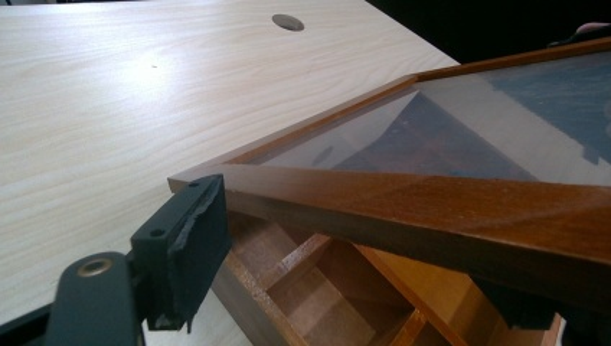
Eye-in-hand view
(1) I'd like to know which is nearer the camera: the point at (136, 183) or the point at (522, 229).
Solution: the point at (522, 229)
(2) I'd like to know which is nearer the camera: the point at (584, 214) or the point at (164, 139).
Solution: the point at (584, 214)
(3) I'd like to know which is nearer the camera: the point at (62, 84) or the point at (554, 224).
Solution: the point at (554, 224)
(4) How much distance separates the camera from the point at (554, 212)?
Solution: roughly 6 cm
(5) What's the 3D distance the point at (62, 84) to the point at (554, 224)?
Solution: roughly 34 cm
